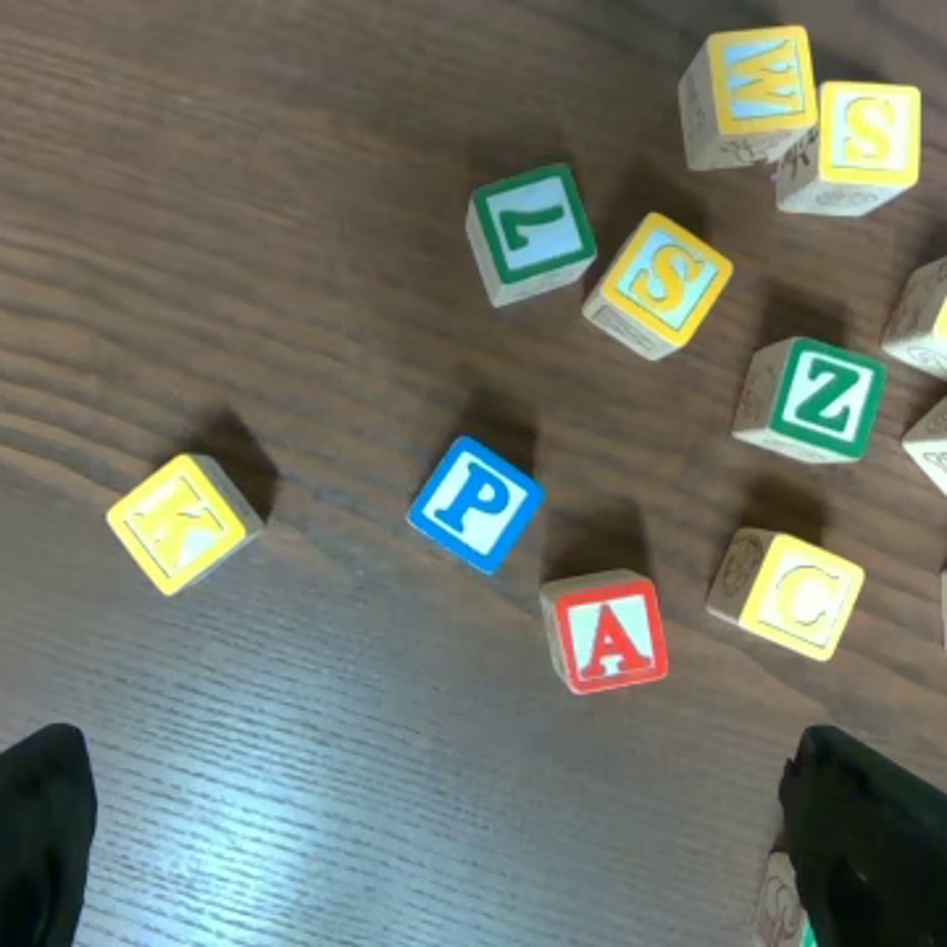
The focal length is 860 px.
> Where does the blue block at [482, 498] sit laterally compared with the fingertips?
right 1.5 centimetres
> Relative to where the hand is now, is the cube at [656, 290] left or right?
right
> Robot, how far forward along the tool axis is the blue block at [482, 498] from your fingertips?
14.7 centimetres
